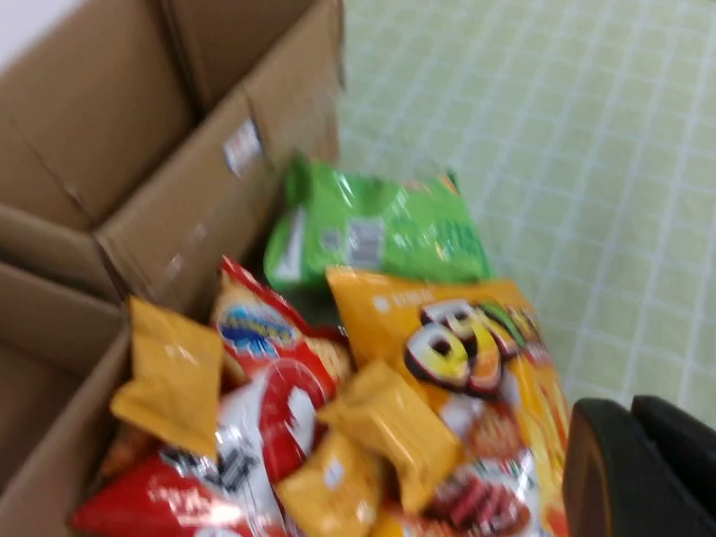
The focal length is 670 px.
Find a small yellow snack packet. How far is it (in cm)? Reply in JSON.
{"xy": [170, 399], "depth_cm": 38.3}
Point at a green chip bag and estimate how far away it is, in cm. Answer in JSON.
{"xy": [408, 229], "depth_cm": 54.9}
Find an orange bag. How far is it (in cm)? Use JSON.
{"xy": [465, 344], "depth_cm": 45.6}
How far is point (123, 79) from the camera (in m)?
0.612
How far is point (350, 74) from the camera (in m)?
0.803
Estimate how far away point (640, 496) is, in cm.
8.0
